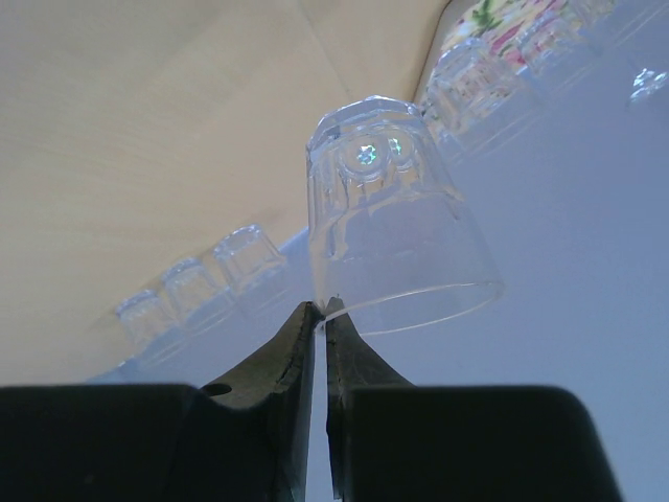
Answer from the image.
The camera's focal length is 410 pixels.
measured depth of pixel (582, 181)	24 inches
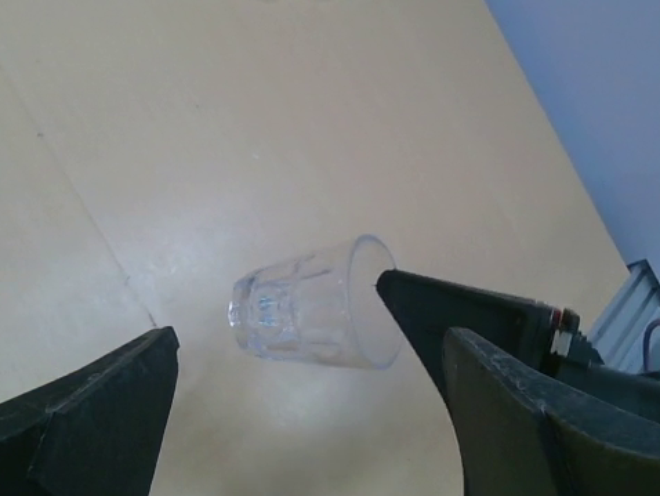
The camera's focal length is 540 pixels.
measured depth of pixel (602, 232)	28 inches
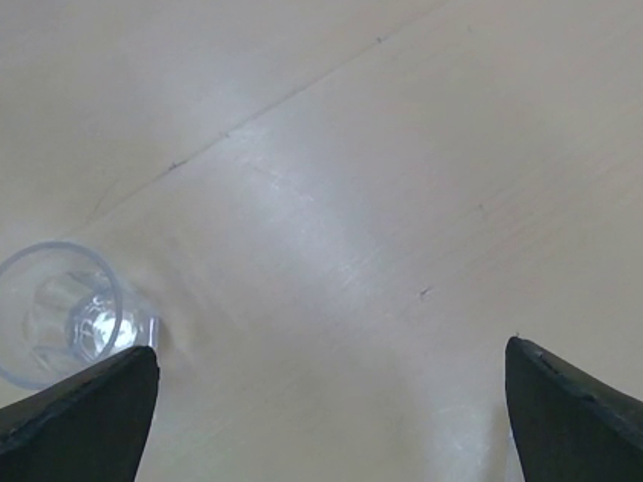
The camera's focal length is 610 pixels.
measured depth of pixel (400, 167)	13 inches
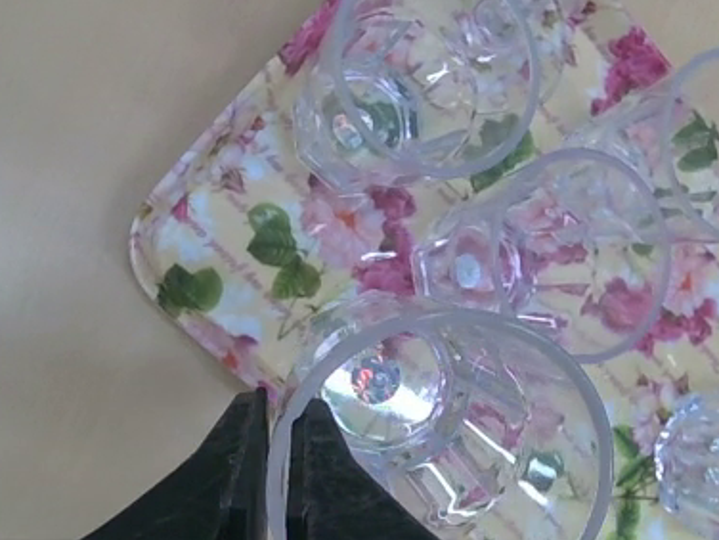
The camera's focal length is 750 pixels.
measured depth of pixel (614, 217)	13 inches
